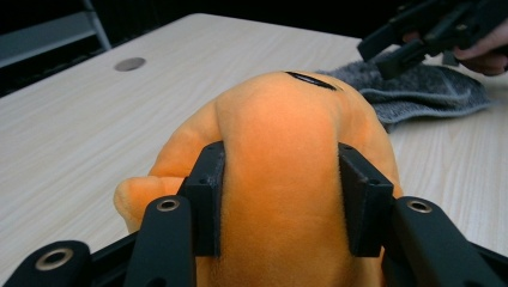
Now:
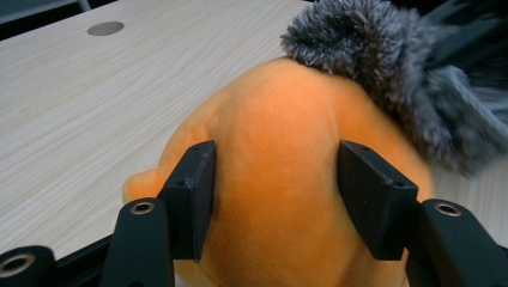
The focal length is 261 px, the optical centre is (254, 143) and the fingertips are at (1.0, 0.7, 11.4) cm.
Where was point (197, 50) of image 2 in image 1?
[210, 80]
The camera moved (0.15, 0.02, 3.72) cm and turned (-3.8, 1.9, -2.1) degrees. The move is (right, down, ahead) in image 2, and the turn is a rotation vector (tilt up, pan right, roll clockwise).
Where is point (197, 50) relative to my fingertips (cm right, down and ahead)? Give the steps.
Same point in image 1: (210, 80)
Lens distortion: small
Corrected for the turn = (210, 80) rotated by (3.8, -1.9, 2.1) degrees = (203, 59)
Parallax in y = 59 − 50 = 9 px, too small to triangulate
Estimated depth ≈ 32.3 cm
Right of the camera = (x − centre x) × depth ÷ focal length = (197 − 254) × 32.3 ÷ 261 = -7.1 cm
Down from the camera = (y − centre y) × depth ÷ focal length = (50 − 143) × 32.3 ÷ 261 = -11.5 cm
From the fingertips = (right, down, depth) − fingertips = (-7.1, -11.5, 32.3) − (1.0, 0.7, 11.4) = (-8.1, -12.2, 20.9) cm
Between the fingers? no
